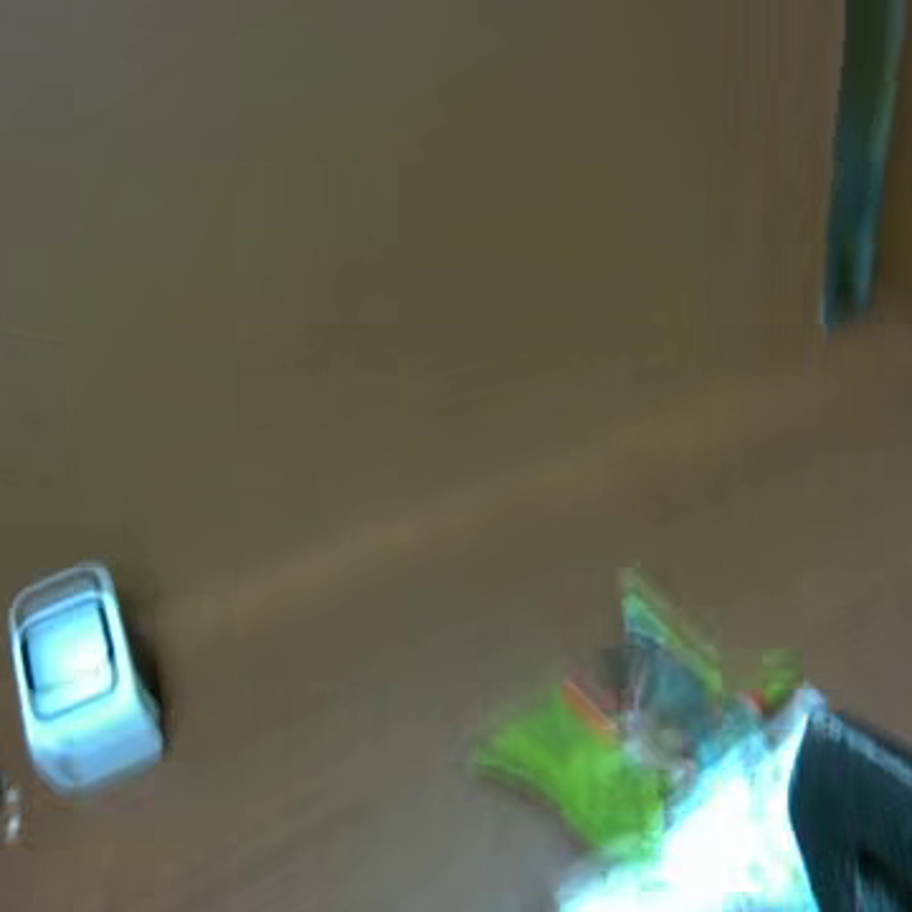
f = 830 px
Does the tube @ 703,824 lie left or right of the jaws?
right
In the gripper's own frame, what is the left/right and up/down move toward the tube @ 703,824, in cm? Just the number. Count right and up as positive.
17, -30
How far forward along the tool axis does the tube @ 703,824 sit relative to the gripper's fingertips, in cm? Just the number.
25
